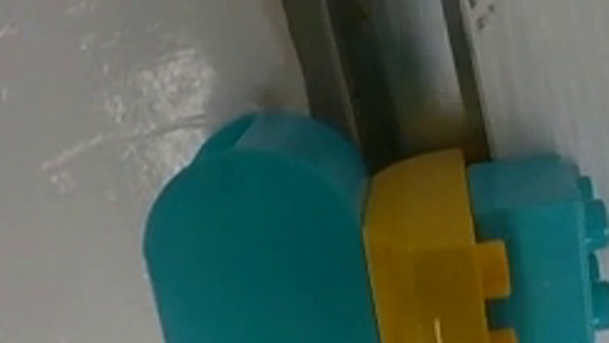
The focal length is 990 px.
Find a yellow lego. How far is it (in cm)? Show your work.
Pixel: (431, 274)
Endpoints: (373, 300), (508, 278)
Size in pixels = √((508 - 373)² + (300 - 278)²) = 137 px
Actual size ≈ 2.3 cm
Depth = focal length × actual size / size in pixels = 990 × 2.3 / 137 = 16.6 cm
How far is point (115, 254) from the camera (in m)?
0.209
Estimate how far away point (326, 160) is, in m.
0.172
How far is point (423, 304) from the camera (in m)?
0.161
